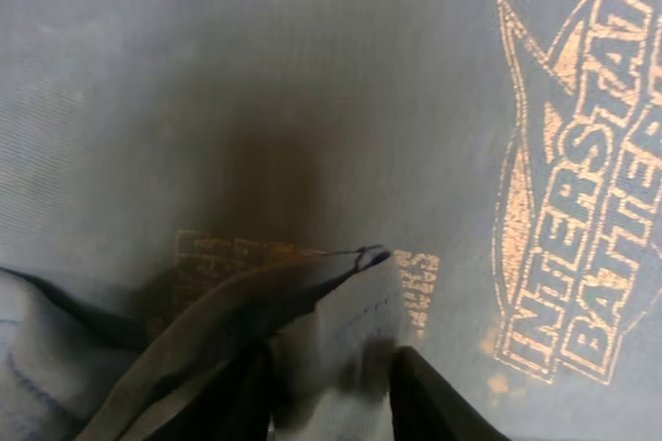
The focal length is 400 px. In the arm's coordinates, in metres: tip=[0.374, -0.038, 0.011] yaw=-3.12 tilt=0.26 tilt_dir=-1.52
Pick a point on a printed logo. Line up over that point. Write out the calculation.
Printed logo: pixel (612, 164)
Going straight down, the gripper lands at: (332, 360)
Gap right in the image ≈ 0.069 m
Gap up in the image ≈ 0.047 m
Image right, in the arm's axes = (cos(yaw), sin(yaw)) = (cos(-3.12), sin(-3.12)) = (-1.000, -0.022)
Image up, in the arm's axes = (-sin(yaw), cos(yaw)) = (0.022, -1.000)
Move = gap right × image right + gap up × image up = 0.069 × (-1.000, -0.022) + 0.047 × (0.022, -1.000) = (-0.068, -0.049) m
Goal = tip + move = (0.374, -0.038) + (-0.068, -0.049) = (0.306, -0.087) m
Distance to move = √((-0.068)² + (-0.049)²) = 0.084 m
Already lined up (within 0.02 m)? 0.084 ≥ 0.02, so no
